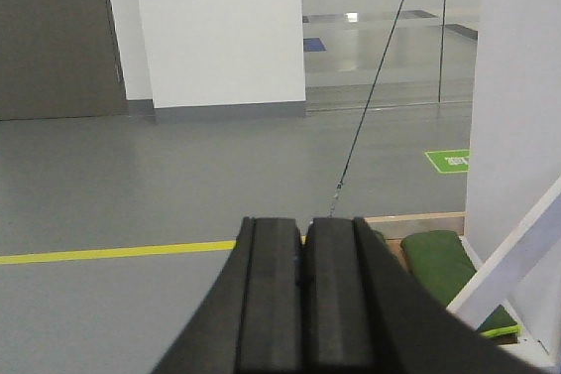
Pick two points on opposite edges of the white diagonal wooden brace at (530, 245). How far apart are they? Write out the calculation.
True size ~ 8.4 cm
Endpoints: (513, 230), (542, 256)
Size in pixels = sqrt((542 - 513)**2 + (256 - 230)**2) = 39 px
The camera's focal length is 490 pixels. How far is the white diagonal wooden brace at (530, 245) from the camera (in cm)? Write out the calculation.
Depth = focal length * true size / size in pixels = 490 * 8.4 / 39 = 105.5 cm
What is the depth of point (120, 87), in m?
3.331
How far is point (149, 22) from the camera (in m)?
2.980
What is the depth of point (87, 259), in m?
1.786
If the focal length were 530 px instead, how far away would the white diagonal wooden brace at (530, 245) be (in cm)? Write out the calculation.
Depth = focal length * true size / size in pixels = 530 * 8.4 / 39 = 114.2 cm
